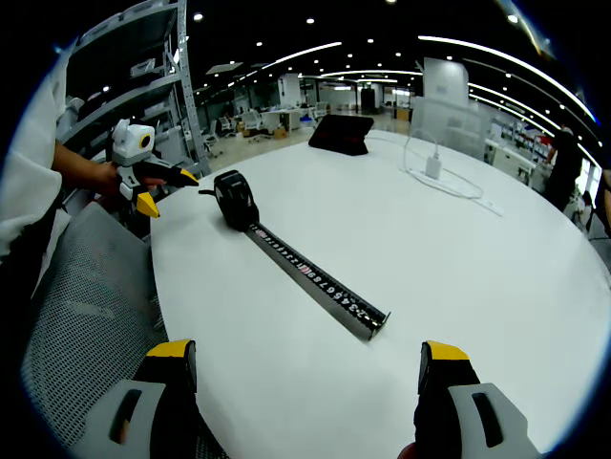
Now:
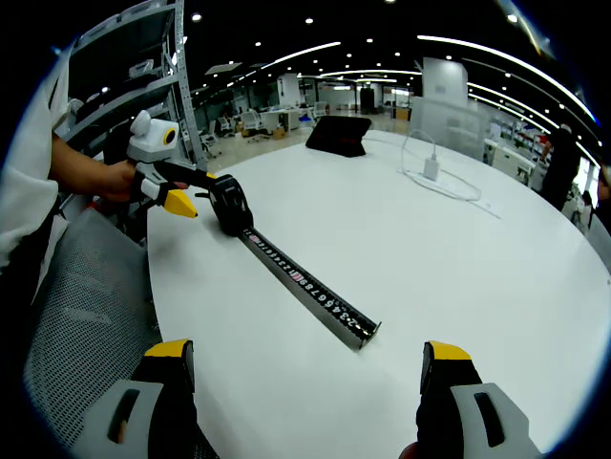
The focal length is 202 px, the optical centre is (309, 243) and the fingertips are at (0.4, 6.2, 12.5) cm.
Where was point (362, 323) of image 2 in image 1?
[371, 314]
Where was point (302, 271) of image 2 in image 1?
[309, 264]
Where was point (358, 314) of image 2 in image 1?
[367, 305]
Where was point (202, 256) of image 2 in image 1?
[207, 251]
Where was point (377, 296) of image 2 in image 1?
[384, 289]
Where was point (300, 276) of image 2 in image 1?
[308, 269]
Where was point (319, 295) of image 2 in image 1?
[327, 288]
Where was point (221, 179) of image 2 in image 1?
[227, 174]
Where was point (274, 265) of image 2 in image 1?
[281, 259]
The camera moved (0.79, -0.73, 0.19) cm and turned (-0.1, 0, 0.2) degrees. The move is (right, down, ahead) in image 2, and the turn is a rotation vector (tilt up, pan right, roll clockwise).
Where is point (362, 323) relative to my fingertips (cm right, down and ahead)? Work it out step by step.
Match in image 1: (371, 314)
Lens distortion: small
With the camera's turn undone = (371, 314) rotated by (0.1, 0, -0.2) degrees = (371, 313)
Shift in y = 313 - 323 = -10 px
Pixels from centre = 313 - 243 = 70 px
Depth = (focal length × move down - pixels from centre × move ahead) / shift = (202 × (-0.73) - 70 × 0.19) / (-10) = (-147.46 - 13.3) / (-10) = -160.76 / (-10) = 16.1 cm
Right of the camera ≈ 4.6 cm
Down from the camera ≈ 6.8 cm
From the fingertips = (right, down, depth) - fingertips = (4.6, 6.8, 16.1) - (0.4, 6.2, 12.5) = (4.2, 0.6, 3.6) cm
Is that point where the fingertips would close? no
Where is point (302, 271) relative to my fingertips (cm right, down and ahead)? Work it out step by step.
Match in image 1: (309, 264)
Lens distortion: small
With the camera's turn undone = (309, 264) rotated by (0.1, 0, -0.2) degrees = (309, 264)
Shift in x = 309 - 302 = 7 px, too small to triangulate
Estimated depth ≈ 21.4 cm
Right of the camera = (x - centre x) × depth / focal length = (302 - 309) × 21.4 / 202 = -0.7 cm
Down from the camera = (y - centre y) × depth / focal length = (271 - 243) × 21.4 / 202 = 3.0 cm
From the fingertips = (right, down, depth) - fingertips = (-0.7, 3.0, 21.4) - (0.4, 6.2, 12.5) = (-1.1, -3.2, 8.9) cm
Is that point where the fingertips would close? no
